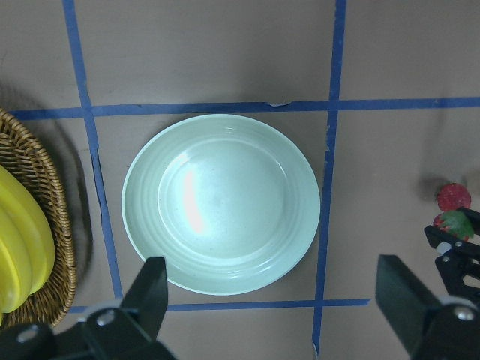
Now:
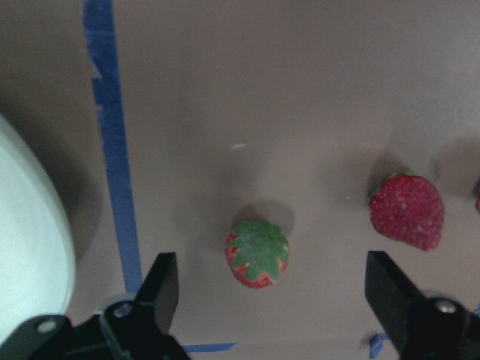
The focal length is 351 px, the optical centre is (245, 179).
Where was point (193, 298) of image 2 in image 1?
[351, 261]
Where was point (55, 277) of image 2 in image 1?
[302, 235]
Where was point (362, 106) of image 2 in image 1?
[426, 155]
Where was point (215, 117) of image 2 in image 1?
[368, 163]
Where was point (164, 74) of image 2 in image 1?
[351, 148]
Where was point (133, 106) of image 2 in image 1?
[339, 160]
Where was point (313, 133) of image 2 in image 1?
[407, 168]
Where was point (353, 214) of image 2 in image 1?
[429, 207]
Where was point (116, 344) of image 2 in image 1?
on the gripper
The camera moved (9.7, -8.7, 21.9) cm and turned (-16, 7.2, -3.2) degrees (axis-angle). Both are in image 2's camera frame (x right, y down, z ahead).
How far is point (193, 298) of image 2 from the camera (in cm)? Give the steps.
Match in image 1: (351, 261)
Lens distortion: small
Corrected for the turn = (351, 261) rotated by (16, -7.2, 3.2) degrees = (300, 165)
Shift in y = 165 - 298 = -133 px
Pixels from centre = 165 - 179 = -14 px
Depth = (focal length · move down - pixels from centre · move ahead) / shift = (351 · (-8.7) - (-14) · 21.9) / (-133) = (-3053.7 - (-306.6)) / (-133) = -2747.1 / (-133) = 20.7 cm
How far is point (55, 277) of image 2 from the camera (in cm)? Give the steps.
Match in image 1: (302, 235)
Lens distortion: small
Corrected for the turn = (302, 235) rotated by (16, -7.2, 3.2) degrees = (257, 138)
Shift in x = 257 - 55 = 202 px
Pixels from centre = 257 - 245 = 12 px
Depth = (focal length · move right - pixels from centre · move ahead) / shift = (351 · 9.7 - 12 · 21.9) / 202 = (3404.7 - 262.8) / 202 = 3141.9 / 202 = 15.6 cm
